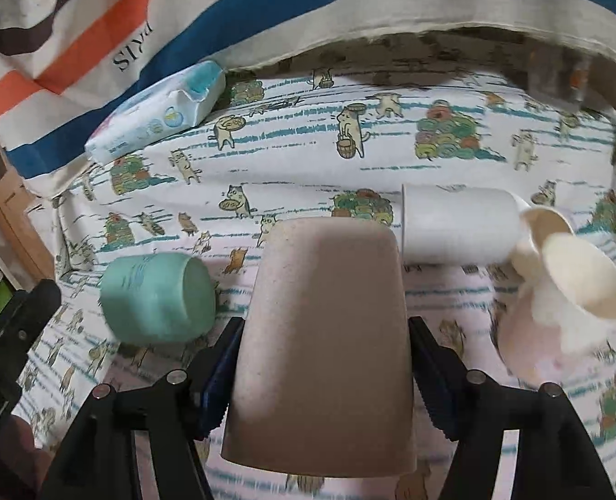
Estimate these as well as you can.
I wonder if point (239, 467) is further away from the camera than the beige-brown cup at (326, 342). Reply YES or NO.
YES

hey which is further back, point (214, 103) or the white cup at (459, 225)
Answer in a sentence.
Point (214, 103) sits farther back.

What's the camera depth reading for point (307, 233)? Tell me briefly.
11.6 cm or so.

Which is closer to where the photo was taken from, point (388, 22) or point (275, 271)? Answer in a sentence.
Point (275, 271) sits closer.

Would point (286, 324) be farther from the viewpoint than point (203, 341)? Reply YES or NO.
NO

